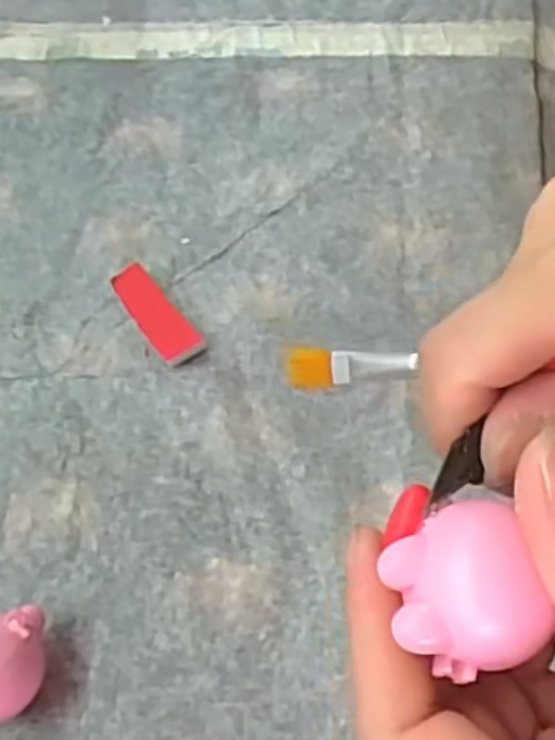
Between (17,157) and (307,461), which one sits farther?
(17,157)

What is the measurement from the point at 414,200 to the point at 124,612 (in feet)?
0.566

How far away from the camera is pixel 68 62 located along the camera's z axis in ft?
1.208

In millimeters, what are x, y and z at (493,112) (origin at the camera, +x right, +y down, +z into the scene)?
(85, -101, 329)

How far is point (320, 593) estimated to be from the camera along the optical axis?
26.0 cm

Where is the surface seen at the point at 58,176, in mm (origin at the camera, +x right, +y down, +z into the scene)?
(-86, -76, 344)

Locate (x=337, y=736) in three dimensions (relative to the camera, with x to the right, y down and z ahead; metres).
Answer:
(0.017, 0.102, 0.244)

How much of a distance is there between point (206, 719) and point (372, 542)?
4.61 inches

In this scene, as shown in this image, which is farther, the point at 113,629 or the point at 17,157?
the point at 17,157

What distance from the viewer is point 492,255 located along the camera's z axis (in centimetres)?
30.0

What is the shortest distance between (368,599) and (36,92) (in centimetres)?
28.6

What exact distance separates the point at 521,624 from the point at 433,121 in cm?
23.2

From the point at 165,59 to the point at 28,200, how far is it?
0.279 ft

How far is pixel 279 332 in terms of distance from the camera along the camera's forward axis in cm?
29.8

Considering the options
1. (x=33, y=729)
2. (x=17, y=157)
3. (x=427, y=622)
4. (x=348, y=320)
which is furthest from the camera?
(x=17, y=157)

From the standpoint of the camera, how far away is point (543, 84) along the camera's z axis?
337mm

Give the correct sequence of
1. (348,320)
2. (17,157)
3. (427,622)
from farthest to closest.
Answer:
1. (17,157)
2. (348,320)
3. (427,622)

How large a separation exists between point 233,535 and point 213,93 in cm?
18.1

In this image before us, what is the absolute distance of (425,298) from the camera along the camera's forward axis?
29.9 cm

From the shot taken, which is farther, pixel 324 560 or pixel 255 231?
pixel 255 231

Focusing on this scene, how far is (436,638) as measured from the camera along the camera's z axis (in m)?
0.146

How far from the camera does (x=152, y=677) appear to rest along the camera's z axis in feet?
0.846

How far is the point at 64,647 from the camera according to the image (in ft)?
0.868
